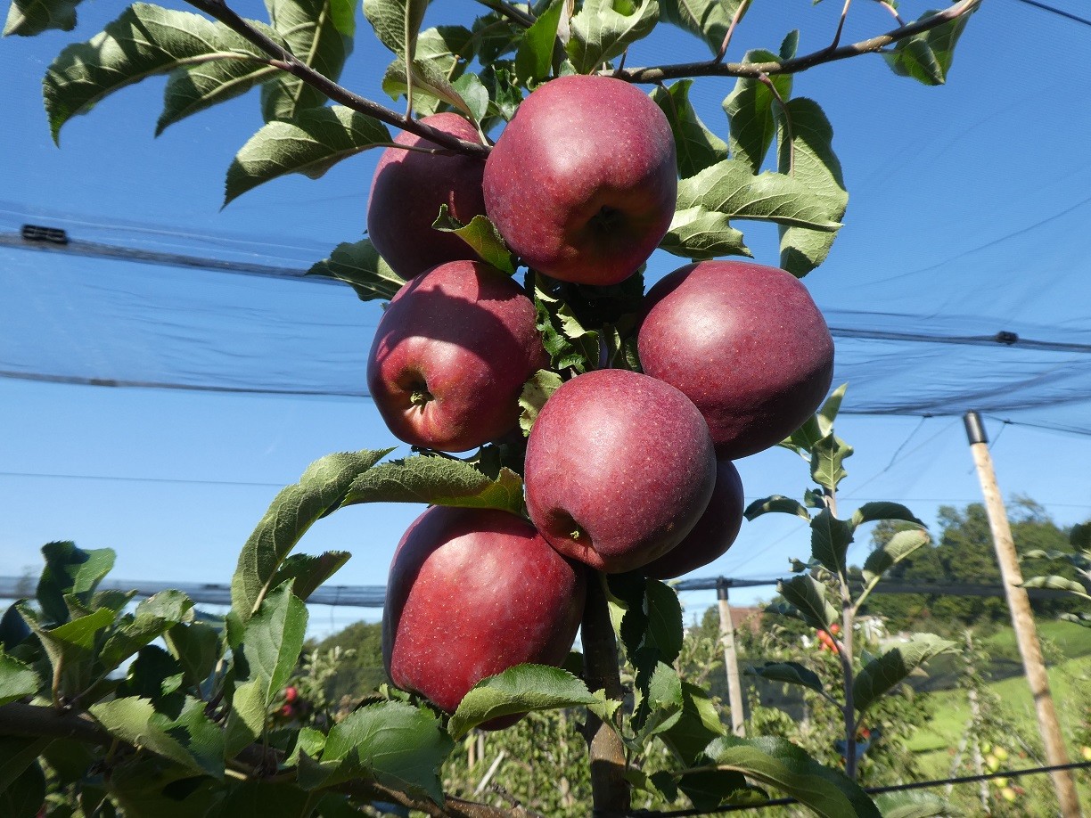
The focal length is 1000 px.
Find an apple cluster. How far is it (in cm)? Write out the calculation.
Position in the image: (594, 421)
Edge pixels: (507, 722), (608, 81)
Span in the image = sqrt((608 - 507)^2 + (722 - 81)^2) = 649 px
Real span ≈ 24.9 cm
Depth = focal length * real span / span in the image = 1000 * 24.9 / 649 = 38.4 cm
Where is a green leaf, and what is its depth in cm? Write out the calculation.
Position in the image: (437, 486)
Edge pixels: (354, 481), (521, 490)
Span in the image = sqrt((521 - 354)^2 + (490 - 481)^2) = 167 px
Real span ≈ 6.1 cm
Depth = focal length * real span / span in the image = 1000 * 6.1 / 167 = 36.5 cm
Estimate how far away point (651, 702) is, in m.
0.380
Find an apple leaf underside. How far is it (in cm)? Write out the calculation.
Position in the image: (360, 271)
Edge pixels: (323, 258), (402, 286)
Span in the image = sqrt((402 - 323)^2 + (286 - 258)^2) = 84 px
Real span ≈ 4.0 cm
Depth = focal length * real span / span in the image = 1000 * 4.0 / 84 = 47.6 cm
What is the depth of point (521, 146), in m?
0.371
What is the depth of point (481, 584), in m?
0.377
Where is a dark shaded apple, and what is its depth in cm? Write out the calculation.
Position in the image: (475, 602)
Edge pixels: (383, 657), (560, 556)
Span in the image = sqrt((560 - 383)^2 + (657 - 556)^2) = 204 px
Real span ≈ 7.8 cm
Depth = focal length * real span / span in the image = 1000 * 7.8 / 204 = 38.2 cm
